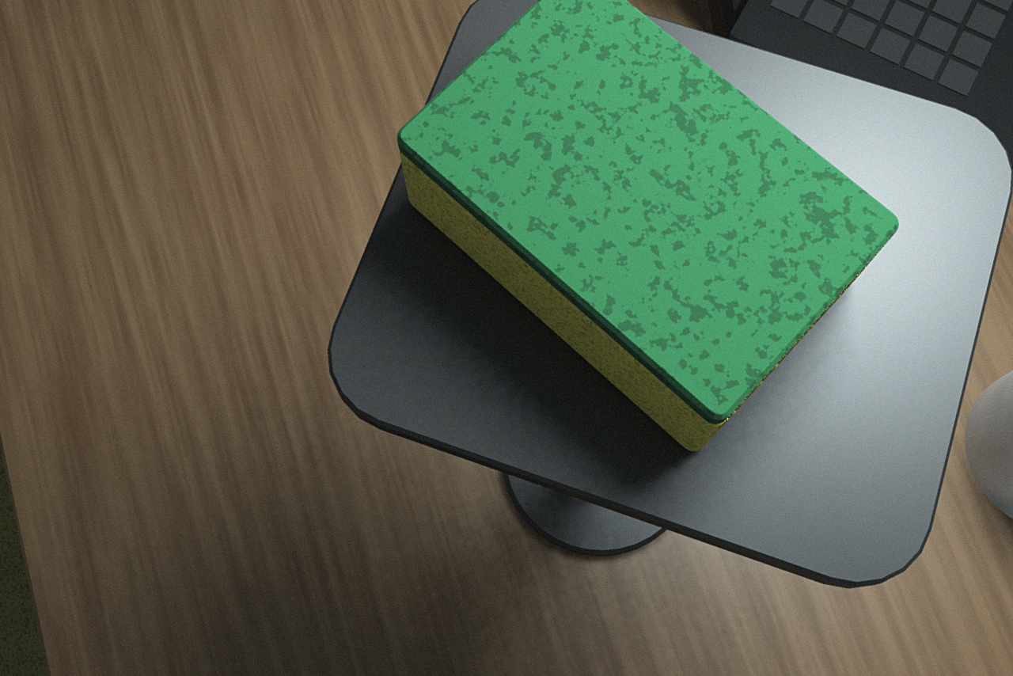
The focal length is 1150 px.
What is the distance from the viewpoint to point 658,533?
1.735ft

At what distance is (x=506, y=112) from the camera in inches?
10.34

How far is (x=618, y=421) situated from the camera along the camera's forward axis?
27.9 centimetres

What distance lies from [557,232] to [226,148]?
38.1 centimetres

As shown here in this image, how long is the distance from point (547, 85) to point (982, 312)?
0.124 metres

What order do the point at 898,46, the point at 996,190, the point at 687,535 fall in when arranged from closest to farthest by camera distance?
1. the point at 687,535
2. the point at 996,190
3. the point at 898,46

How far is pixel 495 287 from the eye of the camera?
289 mm

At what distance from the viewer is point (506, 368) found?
0.927ft

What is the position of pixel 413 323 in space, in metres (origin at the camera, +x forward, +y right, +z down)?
(0.286, -0.023, -0.004)

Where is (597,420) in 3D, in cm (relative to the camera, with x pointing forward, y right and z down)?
(27.9, 2.2, 2.0)

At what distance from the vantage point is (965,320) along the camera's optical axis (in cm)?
28.6

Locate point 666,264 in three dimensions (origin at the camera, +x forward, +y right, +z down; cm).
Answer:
(25.2, 3.5, -1.6)

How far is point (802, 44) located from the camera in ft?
1.962

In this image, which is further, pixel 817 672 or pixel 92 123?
pixel 92 123

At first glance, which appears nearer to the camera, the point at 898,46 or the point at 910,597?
the point at 910,597

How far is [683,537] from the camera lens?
0.535m

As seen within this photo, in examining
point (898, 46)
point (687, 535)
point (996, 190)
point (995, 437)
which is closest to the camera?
point (687, 535)

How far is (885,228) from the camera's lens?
254 mm

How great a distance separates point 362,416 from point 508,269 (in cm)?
5.1

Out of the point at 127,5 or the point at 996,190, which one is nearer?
the point at 996,190

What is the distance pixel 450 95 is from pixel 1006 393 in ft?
1.152

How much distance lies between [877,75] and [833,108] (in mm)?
316

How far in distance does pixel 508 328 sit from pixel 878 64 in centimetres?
39.0
